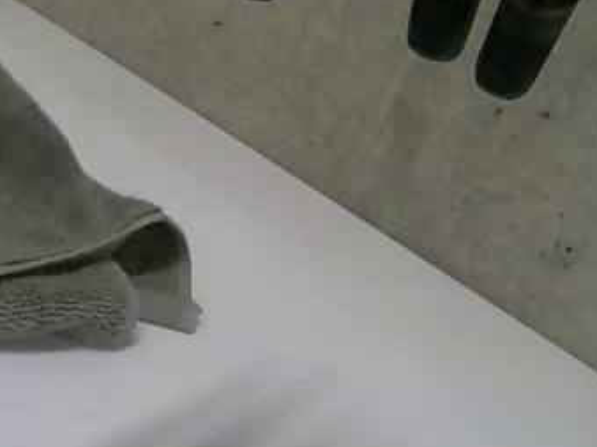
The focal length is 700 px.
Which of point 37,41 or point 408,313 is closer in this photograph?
point 408,313

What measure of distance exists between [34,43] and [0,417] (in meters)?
0.569

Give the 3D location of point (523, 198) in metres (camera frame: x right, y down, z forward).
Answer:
(0.198, -0.022, 0.639)

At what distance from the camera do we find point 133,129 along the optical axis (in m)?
0.645

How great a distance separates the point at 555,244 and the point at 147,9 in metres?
0.511

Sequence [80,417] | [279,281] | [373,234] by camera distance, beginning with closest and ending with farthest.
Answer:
1. [80,417]
2. [279,281]
3. [373,234]

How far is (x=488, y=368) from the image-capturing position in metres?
0.548

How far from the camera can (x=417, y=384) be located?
0.475 meters

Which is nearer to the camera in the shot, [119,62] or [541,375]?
[541,375]

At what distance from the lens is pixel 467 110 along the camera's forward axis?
2.141 ft

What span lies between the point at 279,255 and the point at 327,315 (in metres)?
0.071

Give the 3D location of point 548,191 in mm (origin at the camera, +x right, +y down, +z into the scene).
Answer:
(216, -27, 628)

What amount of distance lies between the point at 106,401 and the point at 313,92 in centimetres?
46.5

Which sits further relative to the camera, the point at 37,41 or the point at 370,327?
the point at 37,41

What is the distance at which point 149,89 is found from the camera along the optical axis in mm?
786

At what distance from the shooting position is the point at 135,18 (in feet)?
2.668

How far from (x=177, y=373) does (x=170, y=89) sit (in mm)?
500

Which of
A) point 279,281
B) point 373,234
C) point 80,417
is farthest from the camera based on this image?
point 373,234

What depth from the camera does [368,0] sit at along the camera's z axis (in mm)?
683

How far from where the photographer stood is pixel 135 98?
734 mm

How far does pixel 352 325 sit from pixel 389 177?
233 millimetres

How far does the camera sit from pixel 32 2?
88.6cm

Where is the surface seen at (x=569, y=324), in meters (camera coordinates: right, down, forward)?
(0.236, 0.089, 0.632)
